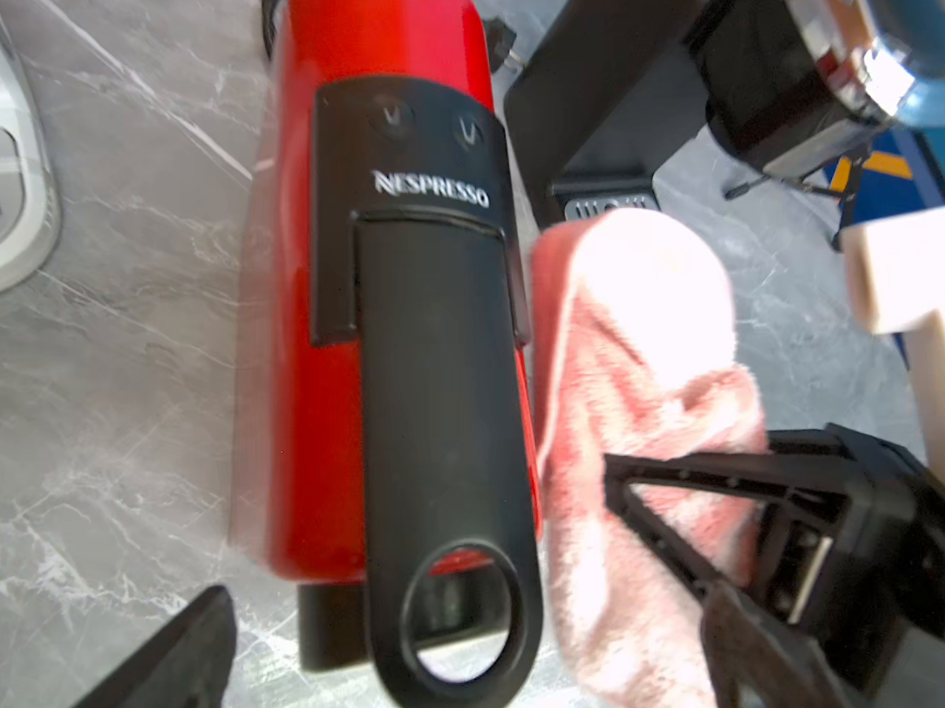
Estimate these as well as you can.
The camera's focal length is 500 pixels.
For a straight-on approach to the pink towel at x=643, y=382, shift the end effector 5.6 cm to the right and 0.1 cm up.
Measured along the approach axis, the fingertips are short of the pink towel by 7.5 cm.
